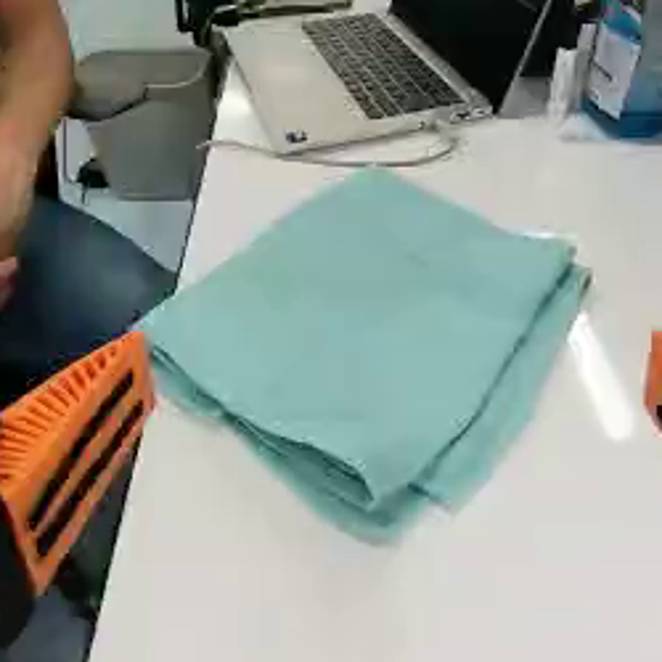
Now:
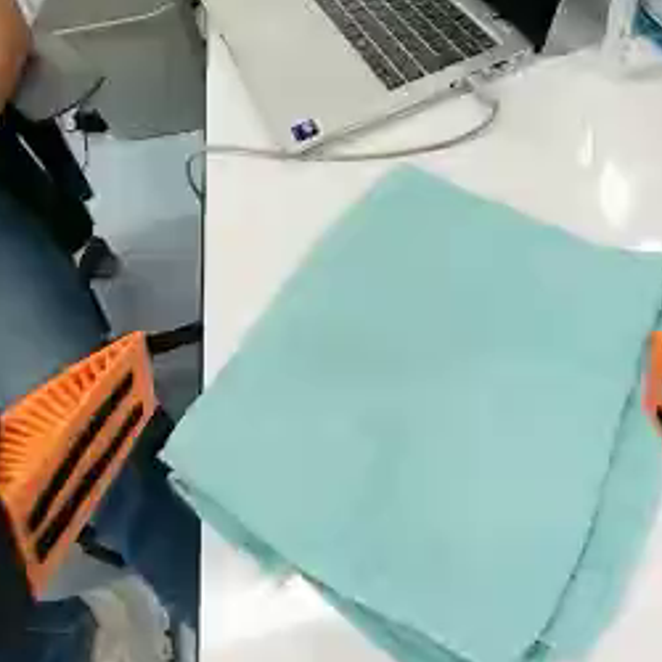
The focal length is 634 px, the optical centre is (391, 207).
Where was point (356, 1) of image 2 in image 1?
[355, 60]
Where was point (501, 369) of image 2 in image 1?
[423, 308]
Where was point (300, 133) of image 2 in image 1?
[292, 139]
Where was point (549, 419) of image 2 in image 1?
[455, 344]
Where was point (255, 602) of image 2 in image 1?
[189, 449]
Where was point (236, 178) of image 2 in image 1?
[234, 165]
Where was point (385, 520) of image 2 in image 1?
[308, 389]
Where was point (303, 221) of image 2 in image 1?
[282, 199]
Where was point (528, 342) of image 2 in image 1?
[448, 293]
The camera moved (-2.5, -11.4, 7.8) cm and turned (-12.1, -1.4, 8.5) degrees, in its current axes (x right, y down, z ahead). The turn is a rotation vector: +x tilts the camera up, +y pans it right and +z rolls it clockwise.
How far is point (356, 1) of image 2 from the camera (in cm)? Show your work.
Same point in image 1: (355, 60)
Lens distortion: small
With the camera's turn undone = (355, 60) rotated by (12.1, 1.4, -8.5) degrees = (335, -83)
Shift in y = -83 - 1 = -84 px
Pixels from centre = -83 - 207 = -290 px
Depth = (focal length * move down - pixels from centre * move ahead) / shift = (634 * (-11.4) - (-290) * 7.8) / (-84) = (-7227.6 - (-2262)) / (-84) = -4965.6 / (-84) = 59.1 cm
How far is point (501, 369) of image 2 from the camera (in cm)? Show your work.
Same point in image 1: (423, 308)
Lens distortion: small
With the camera's turn undone = (423, 308) rotated by (12.1, 1.4, -8.5) degrees = (443, 167)
Shift in y = 167 - 369 = -202 px
Pixels from centre = 167 - 207 = -40 px
Depth = (focal length * move down - pixels from centre * move ahead) / shift = (634 * (-11.4) - (-40) * 7.8) / (-202) = (-7227.6 - (-312)) / (-202) = -6915.6 / (-202) = 34.2 cm
